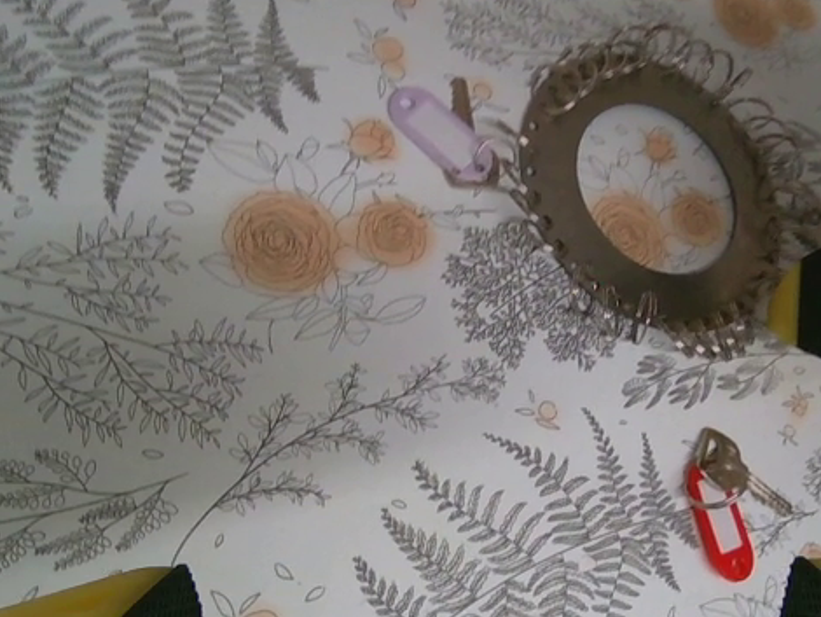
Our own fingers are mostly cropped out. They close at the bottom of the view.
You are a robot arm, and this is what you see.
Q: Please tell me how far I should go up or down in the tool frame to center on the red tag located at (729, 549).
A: Down by 12.1 cm
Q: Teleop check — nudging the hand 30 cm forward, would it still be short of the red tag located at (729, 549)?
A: Nope
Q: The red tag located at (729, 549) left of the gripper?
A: Nope
